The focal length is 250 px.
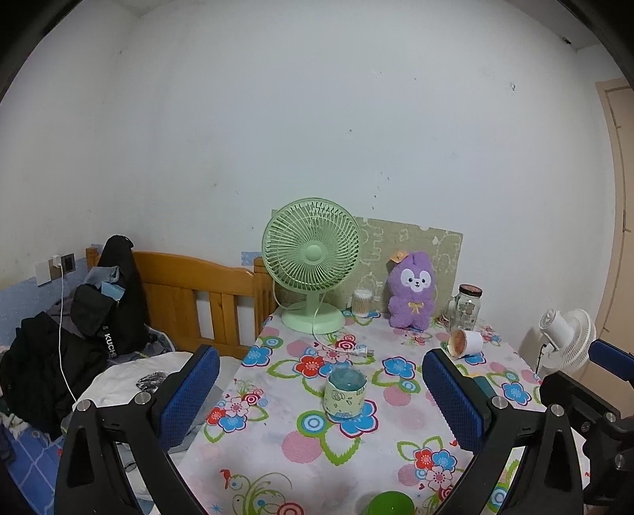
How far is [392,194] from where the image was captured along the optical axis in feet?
2.210

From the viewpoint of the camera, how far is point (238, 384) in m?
0.379

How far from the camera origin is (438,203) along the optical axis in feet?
2.180

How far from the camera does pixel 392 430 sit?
0.293 m

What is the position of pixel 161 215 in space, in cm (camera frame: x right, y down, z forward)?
(-55.5, -16.1, 74.0)

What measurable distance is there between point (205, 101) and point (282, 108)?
0.285 m

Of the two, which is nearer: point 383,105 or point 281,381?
point 281,381

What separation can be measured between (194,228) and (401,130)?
721mm

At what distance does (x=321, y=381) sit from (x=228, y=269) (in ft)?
1.506

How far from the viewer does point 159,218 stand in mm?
743

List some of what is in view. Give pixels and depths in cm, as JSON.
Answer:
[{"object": "flowered tabletop", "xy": [397, 416], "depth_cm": 32.2}]

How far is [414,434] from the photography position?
0.916 ft

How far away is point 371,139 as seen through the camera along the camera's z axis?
0.645 metres

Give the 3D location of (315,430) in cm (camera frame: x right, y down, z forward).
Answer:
(-0.3, 25.3, 29.4)

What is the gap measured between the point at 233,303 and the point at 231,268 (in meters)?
0.120

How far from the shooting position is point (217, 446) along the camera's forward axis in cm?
23.9

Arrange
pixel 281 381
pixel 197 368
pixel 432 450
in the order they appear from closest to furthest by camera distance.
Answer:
pixel 197 368 < pixel 432 450 < pixel 281 381

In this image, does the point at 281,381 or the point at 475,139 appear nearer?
the point at 281,381
